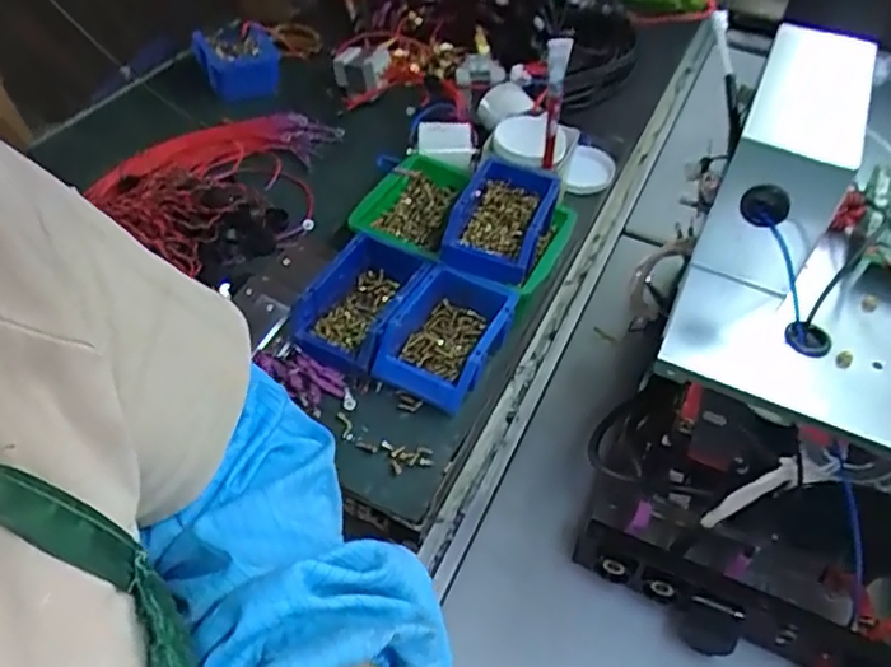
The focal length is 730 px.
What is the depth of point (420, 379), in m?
0.806
